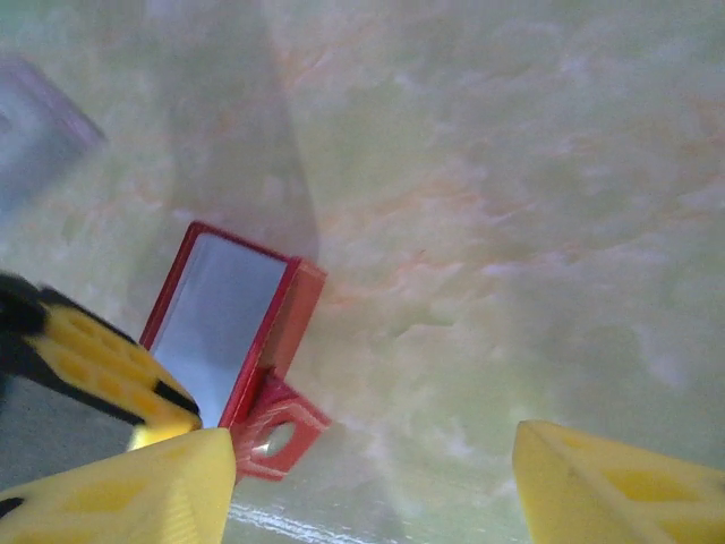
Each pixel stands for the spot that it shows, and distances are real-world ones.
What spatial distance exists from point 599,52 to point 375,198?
123 millimetres

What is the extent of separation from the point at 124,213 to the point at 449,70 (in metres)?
0.205

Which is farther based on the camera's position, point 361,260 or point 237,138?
point 237,138

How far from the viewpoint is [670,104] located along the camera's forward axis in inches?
7.43

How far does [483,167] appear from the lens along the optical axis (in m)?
0.208

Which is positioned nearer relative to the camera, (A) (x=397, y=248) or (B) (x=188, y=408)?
(B) (x=188, y=408)

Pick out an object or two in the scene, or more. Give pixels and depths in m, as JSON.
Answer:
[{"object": "card holder", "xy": [227, 316], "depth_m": 0.220}]

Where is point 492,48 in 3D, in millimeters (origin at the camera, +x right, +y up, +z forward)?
(63, 111, 216)

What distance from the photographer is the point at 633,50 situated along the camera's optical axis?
19.7cm

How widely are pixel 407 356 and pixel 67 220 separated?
0.234 meters

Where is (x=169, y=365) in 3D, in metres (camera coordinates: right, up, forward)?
(-0.100, -0.047, 0.223)

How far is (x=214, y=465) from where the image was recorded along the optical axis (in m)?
0.084

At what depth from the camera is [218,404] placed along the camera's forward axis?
212mm

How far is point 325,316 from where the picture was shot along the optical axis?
21.8 cm

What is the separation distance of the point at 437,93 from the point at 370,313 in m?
0.115

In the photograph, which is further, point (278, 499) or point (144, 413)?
point (278, 499)

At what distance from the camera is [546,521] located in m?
0.079

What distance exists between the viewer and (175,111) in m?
0.268
